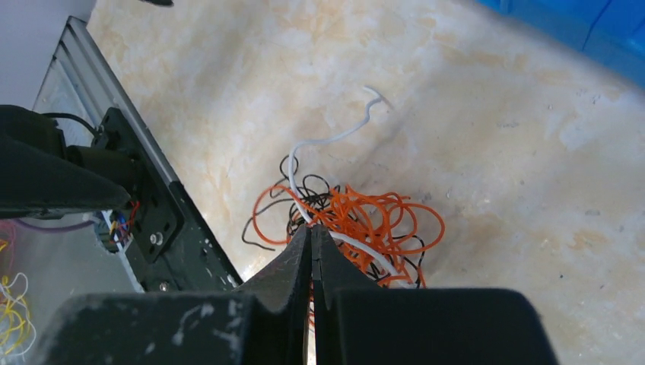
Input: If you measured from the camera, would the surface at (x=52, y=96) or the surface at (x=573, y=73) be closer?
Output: surface at (x=573, y=73)
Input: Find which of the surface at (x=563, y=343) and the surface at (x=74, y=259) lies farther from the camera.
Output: surface at (x=74, y=259)
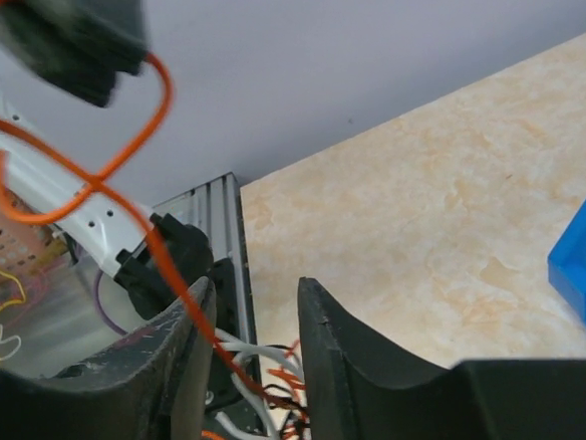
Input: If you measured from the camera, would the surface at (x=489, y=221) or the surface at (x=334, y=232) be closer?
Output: surface at (x=489, y=221)
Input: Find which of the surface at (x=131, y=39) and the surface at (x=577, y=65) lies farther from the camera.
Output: surface at (x=577, y=65)
